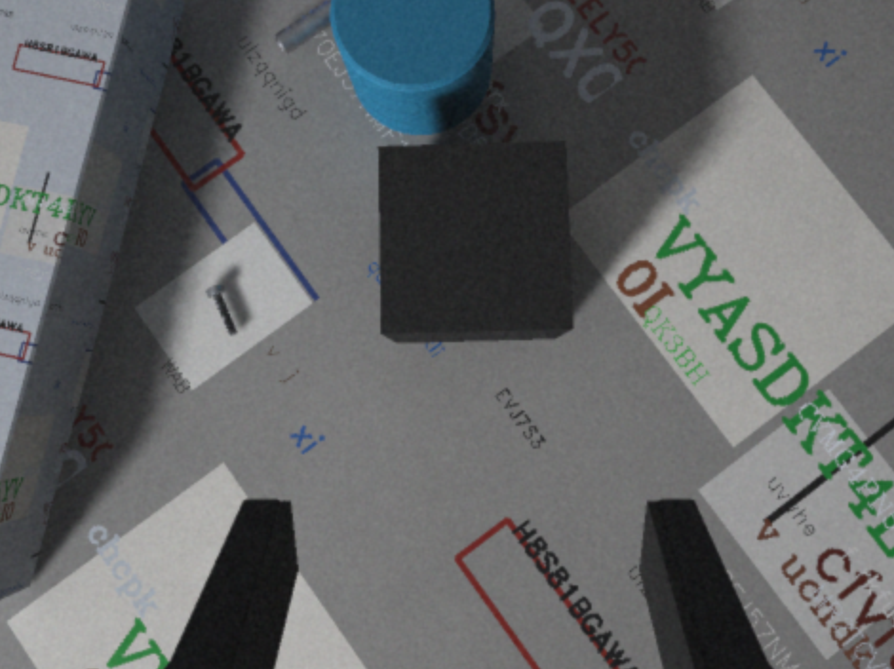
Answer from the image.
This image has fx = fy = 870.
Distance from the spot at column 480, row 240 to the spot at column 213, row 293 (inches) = 3.7
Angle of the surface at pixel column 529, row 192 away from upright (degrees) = 90
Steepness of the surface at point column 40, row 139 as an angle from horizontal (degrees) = 0
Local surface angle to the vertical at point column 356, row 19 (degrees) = 90
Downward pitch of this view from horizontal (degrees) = 86
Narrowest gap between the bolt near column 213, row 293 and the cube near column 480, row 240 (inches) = 1.9
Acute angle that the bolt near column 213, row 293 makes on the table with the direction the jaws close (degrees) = 66
